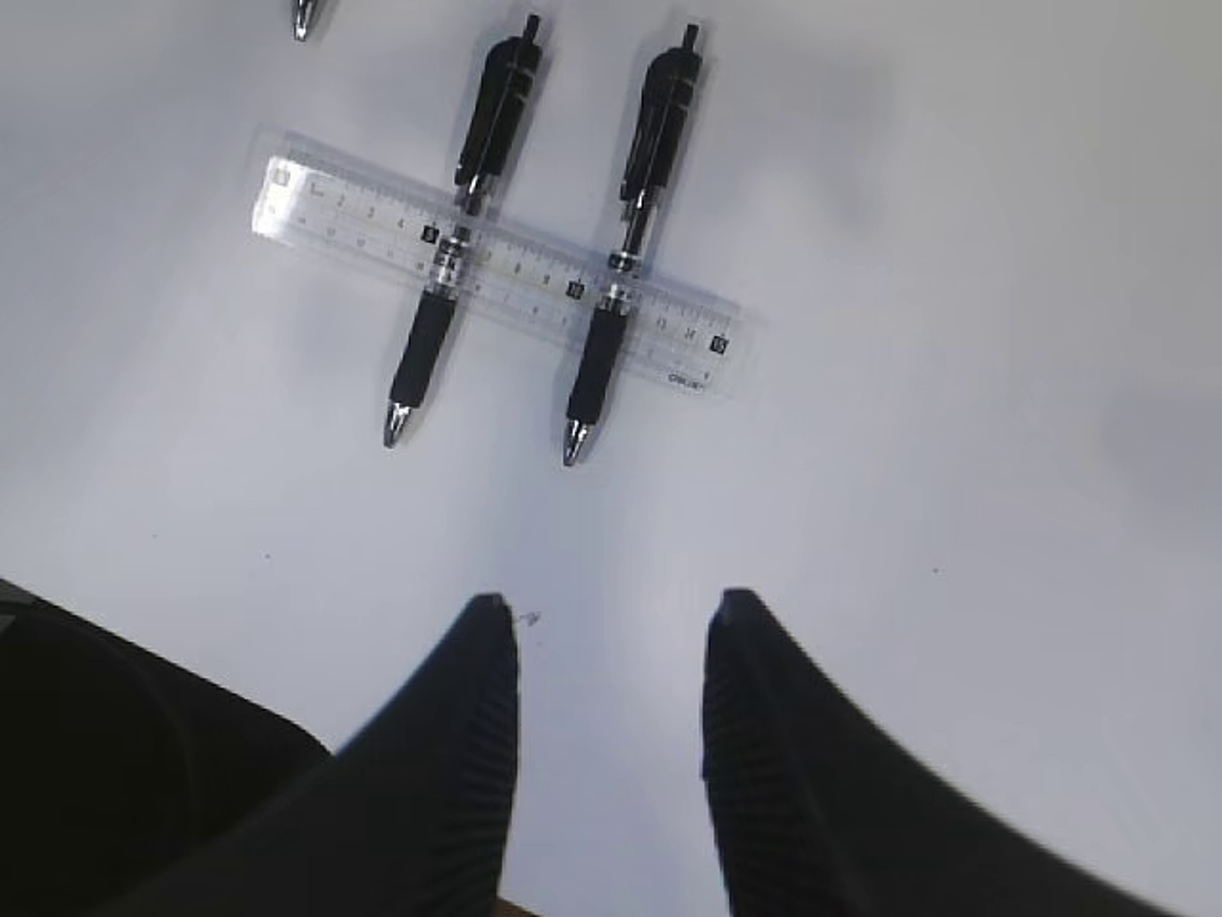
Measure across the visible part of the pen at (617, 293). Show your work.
Real span ≈ 13.7 cm
Opposite edges: (575, 462), (679, 46)
Apparent span = sqrt((679 - 575)^2 + (462 - 46)^2) = 429 px
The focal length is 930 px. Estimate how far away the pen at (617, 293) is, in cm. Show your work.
Depth = focal length * real span / apparent span = 930 * 13.7 / 429 = 29.7 cm
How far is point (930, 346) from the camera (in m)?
0.31
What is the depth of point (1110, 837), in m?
0.33
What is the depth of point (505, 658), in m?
0.10
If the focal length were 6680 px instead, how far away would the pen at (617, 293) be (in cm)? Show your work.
Depth = focal length * real span / apparent span = 6680 * 13.7 / 429 = 213.3 cm
